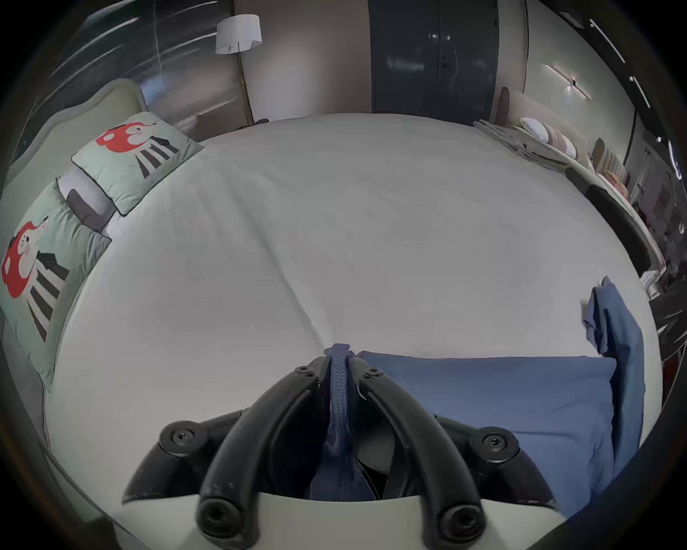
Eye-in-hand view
The spot at pixel (x=506, y=224) appears at a camera distance of 201 millimetres.
Straight-line distance, the spot at pixel (x=282, y=368) to the spot at pixel (x=192, y=266): 157 millimetres.
The camera is separated from the spot at pixel (x=192, y=266) by 184 millimetres.
The spot at pixel (x=265, y=281) and the spot at pixel (x=506, y=224) sit about 288 millimetres from each other.
In this image, the depth of the spot at pixel (x=247, y=149) is roughly 424 millimetres.
For the spot at pixel (x=282, y=368) versus the spot at pixel (x=318, y=305), the deeper object is the spot at pixel (x=318, y=305).
The camera is separated from the spot at pixel (x=226, y=254) by 191 millimetres.
The depth of the spot at pixel (x=265, y=281) is 167 millimetres.
